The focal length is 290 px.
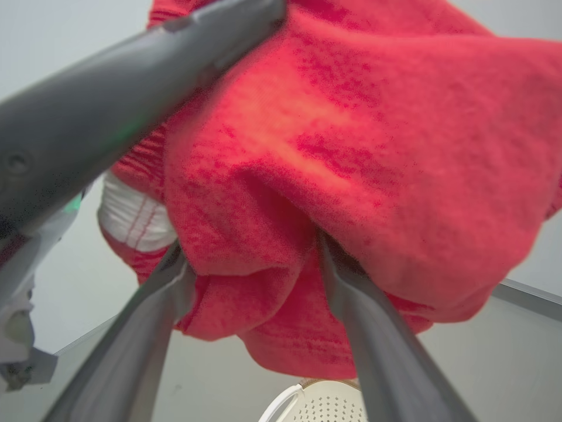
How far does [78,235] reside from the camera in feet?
1.917

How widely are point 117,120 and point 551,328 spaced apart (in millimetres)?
947

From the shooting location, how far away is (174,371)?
26.30 inches

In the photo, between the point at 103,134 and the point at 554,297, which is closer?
the point at 103,134

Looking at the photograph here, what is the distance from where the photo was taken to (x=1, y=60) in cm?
44.3

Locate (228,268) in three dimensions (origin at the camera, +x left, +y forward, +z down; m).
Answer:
(0.017, 0.090, 0.018)

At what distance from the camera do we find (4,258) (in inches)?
2.47

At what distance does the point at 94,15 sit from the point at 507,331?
3.673ft

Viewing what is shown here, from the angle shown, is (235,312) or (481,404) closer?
(235,312)

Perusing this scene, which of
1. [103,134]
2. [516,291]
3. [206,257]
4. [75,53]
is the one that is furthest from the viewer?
[516,291]

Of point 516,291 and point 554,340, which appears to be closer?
point 554,340

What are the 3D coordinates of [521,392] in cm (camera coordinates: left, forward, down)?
(-47.5, 55.6, 35.7)

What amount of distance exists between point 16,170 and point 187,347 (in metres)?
0.798

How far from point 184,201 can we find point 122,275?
0.724 m

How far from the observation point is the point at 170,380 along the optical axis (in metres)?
0.645

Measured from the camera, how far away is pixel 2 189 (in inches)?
2.21

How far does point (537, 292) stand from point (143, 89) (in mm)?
902

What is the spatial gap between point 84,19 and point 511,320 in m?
1.141

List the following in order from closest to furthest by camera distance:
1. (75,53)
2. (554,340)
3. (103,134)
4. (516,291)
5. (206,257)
(103,134) → (206,257) → (75,53) → (554,340) → (516,291)

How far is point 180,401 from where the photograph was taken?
0.601 m

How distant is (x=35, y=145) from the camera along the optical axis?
0.057 metres

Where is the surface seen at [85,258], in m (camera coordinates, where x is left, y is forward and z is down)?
(0.453, 0.607, 0.108)

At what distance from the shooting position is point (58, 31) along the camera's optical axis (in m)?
0.493
